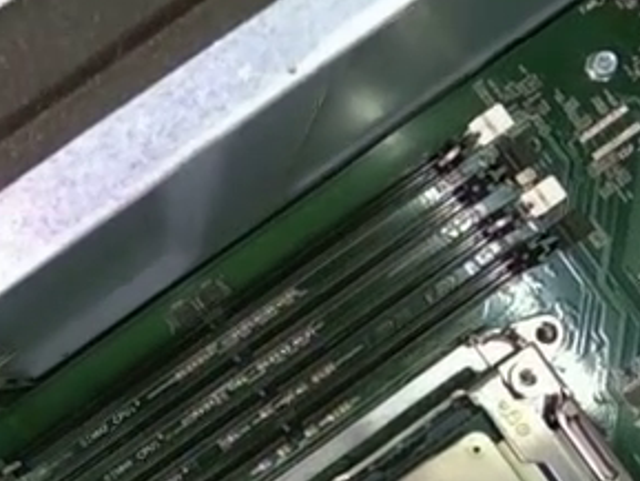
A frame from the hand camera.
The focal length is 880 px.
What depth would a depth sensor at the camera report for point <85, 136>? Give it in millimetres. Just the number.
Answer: 70
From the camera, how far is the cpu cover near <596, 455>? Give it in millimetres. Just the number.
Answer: 219
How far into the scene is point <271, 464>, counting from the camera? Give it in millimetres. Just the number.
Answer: 213
